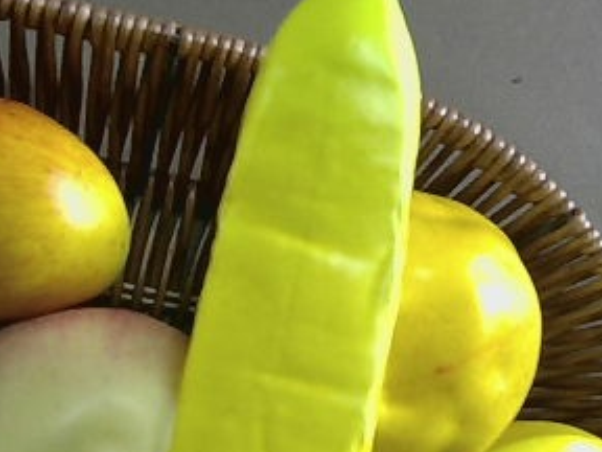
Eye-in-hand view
- Locate a lemon with one point.
- x=460, y=327
